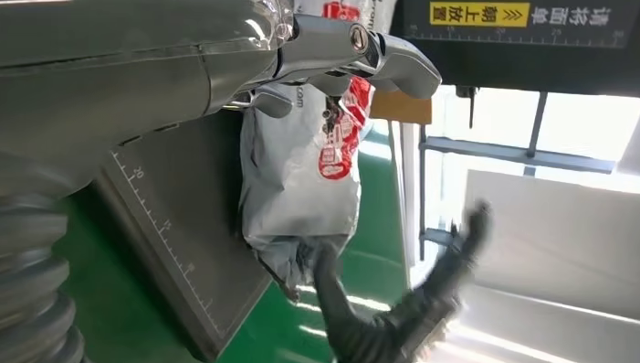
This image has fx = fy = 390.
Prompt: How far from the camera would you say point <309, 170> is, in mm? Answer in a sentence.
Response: Point <309, 170> sits 300 mm from the camera.

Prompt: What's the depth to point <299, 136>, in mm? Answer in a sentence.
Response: In camera coordinates, point <299, 136> has a depth of 284 mm.

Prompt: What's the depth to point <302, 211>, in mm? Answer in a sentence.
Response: From the lens, point <302, 211> is about 318 mm away.

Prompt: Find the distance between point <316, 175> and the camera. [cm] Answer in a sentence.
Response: The camera sees point <316, 175> at a depth of 30.4 cm.

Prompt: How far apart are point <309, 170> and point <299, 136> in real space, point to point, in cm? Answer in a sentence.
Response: distance from point <309, 170> to point <299, 136> is roughly 3.0 cm

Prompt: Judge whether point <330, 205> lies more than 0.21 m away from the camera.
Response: yes

